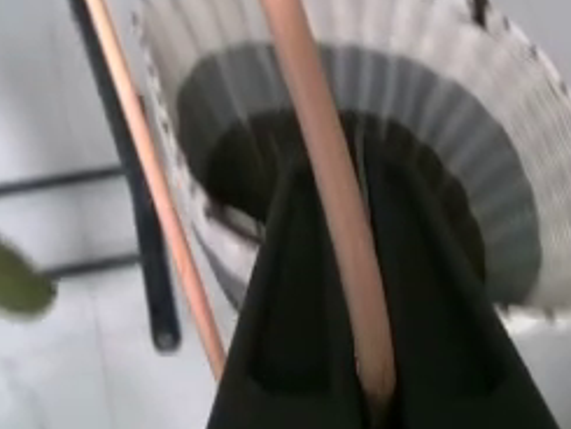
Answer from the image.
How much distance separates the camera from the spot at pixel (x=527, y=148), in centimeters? Roughly 80.5 cm from the viewpoint.
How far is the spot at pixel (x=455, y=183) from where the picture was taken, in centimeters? About 97.9 cm.
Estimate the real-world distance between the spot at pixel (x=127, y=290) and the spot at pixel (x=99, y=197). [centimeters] Approximately 14.8 cm.
